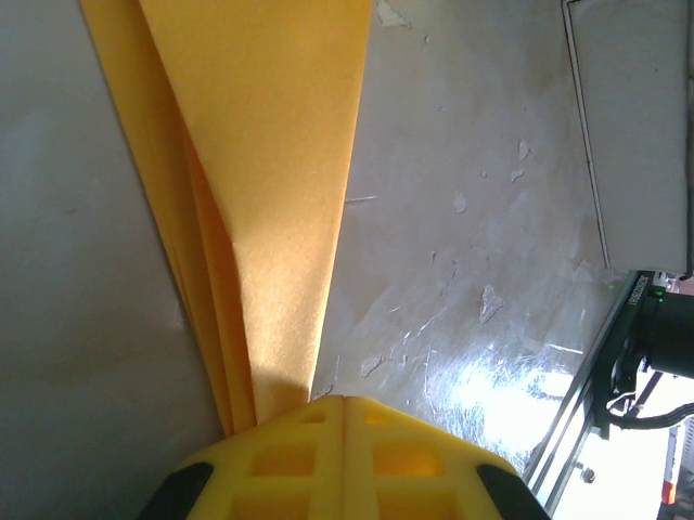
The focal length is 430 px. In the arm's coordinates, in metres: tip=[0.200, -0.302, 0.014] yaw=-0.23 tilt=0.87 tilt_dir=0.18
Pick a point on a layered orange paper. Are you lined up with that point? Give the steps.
Layered orange paper: pixel (234, 92)
Going straight down, the gripper lands at: (329, 412)
Offset right in the picture ≈ -0.026 m
Offset up in the picture ≈ 0.064 m
Picture right, in the arm's axes = (cos(yaw), sin(yaw)) = (cos(-0.23), sin(-0.23)) = (0.974, -0.228)
Picture up, in the arm's axes = (-sin(yaw), cos(yaw)) = (0.228, 0.974)
Move = offset right × picture right + offset up × picture up = -0.026 × (0.974, -0.228) + 0.064 × (0.228, 0.974) = (-0.011, 0.068) m
Goal = tip + move = (0.200, -0.302) + (-0.011, 0.068) = (0.189, -0.234) m
Distance to move = √((-0.011)² + 0.068²) = 0.069 m
Lined up (within 0.02 m)? 0.069 ≥ 0.02, so no
